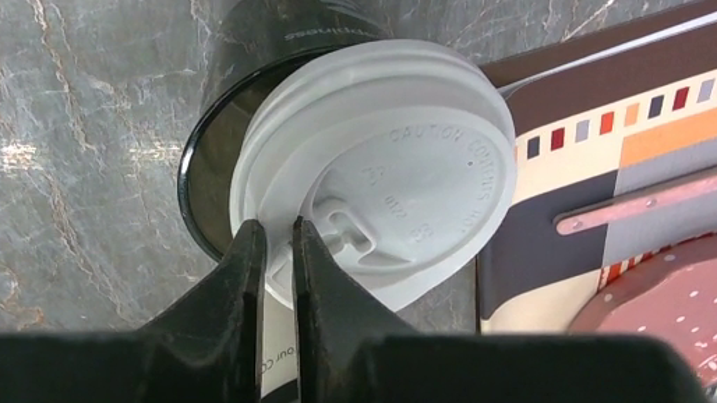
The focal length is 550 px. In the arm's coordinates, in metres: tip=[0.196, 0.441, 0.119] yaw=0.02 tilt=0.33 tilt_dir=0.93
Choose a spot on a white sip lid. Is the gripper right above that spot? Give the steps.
White sip lid: pixel (382, 142)
Going straight down, the gripper lands at: (279, 230)
Error right in the image ≈ 0.024 m
Error up in the image ≈ 0.030 m
Image right, in the arm's axes = (cos(yaw), sin(yaw)) = (cos(0.02), sin(0.02)) = (1.000, 0.020)
Image up, in the arm's axes = (-sin(yaw), cos(yaw)) = (-0.020, 1.000)
Move = error right × image right + error up × image up = 0.024 × (1.000, 0.020) + 0.030 × (-0.020, 1.000) = (0.023, 0.030) m
Goal = tip + move = (0.196, 0.441) + (0.023, 0.030) = (0.219, 0.471) m
Distance to move = √(0.023² + 0.030²) = 0.038 m
Lined up (within 0.02 m)? 0.038 ≥ 0.02, so no
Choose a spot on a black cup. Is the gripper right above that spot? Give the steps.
Black cup: pixel (293, 20)
Going straight down, the gripper lands at: (279, 230)
Error right in the image ≈ 0.014 m
Error up in the image ≈ 0.043 m
Image right, in the arm's axes = (cos(yaw), sin(yaw)) = (cos(0.02), sin(0.02)) = (1.000, 0.020)
Image up, in the arm's axes = (-sin(yaw), cos(yaw)) = (-0.020, 1.000)
Move = error right × image right + error up × image up = 0.014 × (1.000, 0.020) + 0.043 × (-0.020, 1.000) = (0.013, 0.043) m
Goal = tip + move = (0.196, 0.441) + (0.013, 0.043) = (0.209, 0.484) m
Distance to move = √(0.013² + 0.043²) = 0.045 m
Lined up (within 0.02 m)? 0.045 ≥ 0.02, so no
